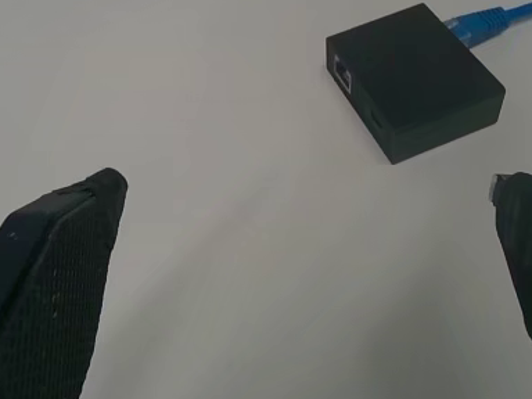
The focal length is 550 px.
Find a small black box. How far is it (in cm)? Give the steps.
Pixel: (414, 83)
Edge pixels: (352, 104), (473, 55)
Size in the image = sqrt((473 - 352)^2 + (104 - 55)^2) = 131 px
Real size: about 4.6 cm
Distance = focal length * real size / size in the image = 550 * 4.6 / 131 = 19.3 cm
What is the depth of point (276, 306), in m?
0.16
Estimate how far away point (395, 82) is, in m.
0.19
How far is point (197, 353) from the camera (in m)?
0.15
